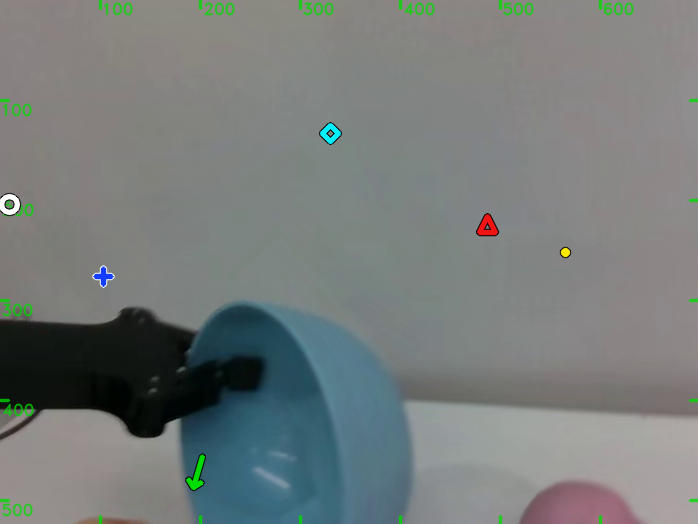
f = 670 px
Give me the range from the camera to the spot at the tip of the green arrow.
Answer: 14.9 in
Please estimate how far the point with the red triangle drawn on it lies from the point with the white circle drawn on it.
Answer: 20.0 in
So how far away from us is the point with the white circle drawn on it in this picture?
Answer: 27.9 in
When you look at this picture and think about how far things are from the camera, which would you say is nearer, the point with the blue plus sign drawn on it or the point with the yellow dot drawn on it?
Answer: The point with the yellow dot drawn on it
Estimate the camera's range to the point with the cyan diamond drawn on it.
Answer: 19.6 in
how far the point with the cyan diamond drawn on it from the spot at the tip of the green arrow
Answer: 10.3 in
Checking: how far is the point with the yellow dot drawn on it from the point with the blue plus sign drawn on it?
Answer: 18.7 in
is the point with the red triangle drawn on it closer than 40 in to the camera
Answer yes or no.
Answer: Yes
